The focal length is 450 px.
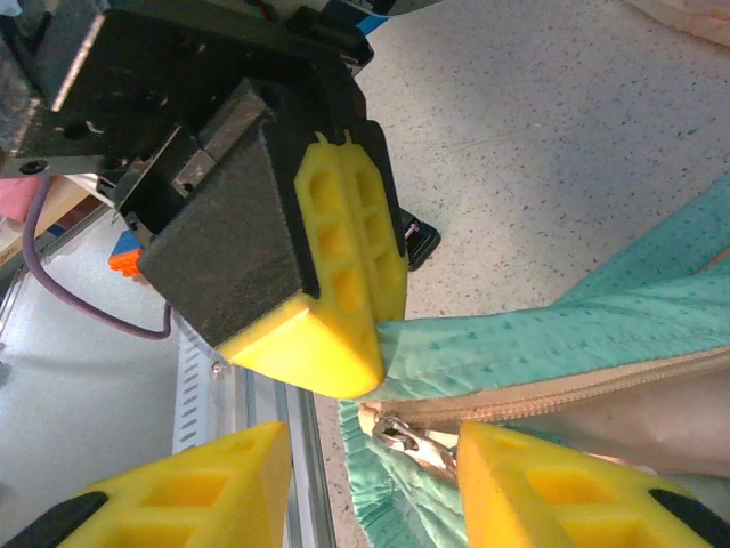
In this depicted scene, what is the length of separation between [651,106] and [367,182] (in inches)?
10.71

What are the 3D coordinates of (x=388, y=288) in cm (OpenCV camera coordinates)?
(0.6, 0.3, 12.4)

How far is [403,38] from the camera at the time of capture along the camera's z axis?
516mm

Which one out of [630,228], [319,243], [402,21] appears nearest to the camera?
[319,243]

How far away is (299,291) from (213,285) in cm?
2.5

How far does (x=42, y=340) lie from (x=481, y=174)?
24.76 inches

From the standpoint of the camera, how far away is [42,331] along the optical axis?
63.3 centimetres

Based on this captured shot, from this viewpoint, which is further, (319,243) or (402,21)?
(402,21)

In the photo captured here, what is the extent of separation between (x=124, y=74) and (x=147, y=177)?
37 millimetres

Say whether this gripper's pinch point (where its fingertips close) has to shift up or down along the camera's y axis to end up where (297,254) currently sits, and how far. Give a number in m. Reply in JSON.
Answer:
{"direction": "up", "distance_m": 0.040}

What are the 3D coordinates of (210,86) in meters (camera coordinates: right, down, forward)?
(-0.033, -0.041, 0.094)

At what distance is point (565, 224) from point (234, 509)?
27.5 cm

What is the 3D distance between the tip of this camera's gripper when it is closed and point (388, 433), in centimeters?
2.7

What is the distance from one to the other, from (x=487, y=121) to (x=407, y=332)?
1.012 ft

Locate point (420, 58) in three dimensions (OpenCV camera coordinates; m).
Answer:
(0.057, -0.235, 0.475)

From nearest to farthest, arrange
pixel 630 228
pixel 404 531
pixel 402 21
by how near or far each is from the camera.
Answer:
pixel 404 531
pixel 630 228
pixel 402 21

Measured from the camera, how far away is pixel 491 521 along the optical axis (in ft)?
0.231

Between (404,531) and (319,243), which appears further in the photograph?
(404,531)

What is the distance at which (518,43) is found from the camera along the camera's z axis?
401mm

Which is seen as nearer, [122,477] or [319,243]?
[122,477]

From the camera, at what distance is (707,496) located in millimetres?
176

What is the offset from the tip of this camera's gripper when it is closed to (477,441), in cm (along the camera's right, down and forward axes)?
(1.8, -0.6, -1.4)

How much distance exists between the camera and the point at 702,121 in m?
0.271

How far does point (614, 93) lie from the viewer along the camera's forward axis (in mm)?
316

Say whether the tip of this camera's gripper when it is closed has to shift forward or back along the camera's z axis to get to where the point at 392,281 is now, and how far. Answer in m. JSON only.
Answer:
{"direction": "forward", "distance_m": 0.033}

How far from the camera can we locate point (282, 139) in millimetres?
92

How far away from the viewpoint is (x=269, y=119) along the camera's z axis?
0.090 meters
